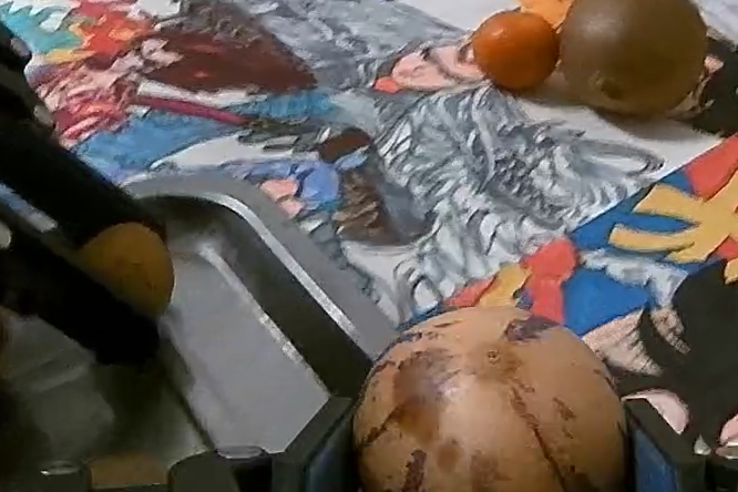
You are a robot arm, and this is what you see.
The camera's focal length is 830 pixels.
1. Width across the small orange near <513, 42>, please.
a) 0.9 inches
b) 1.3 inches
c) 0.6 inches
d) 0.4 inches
b) 1.3 inches
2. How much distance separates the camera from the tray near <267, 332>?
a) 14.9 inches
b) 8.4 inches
b) 8.4 inches
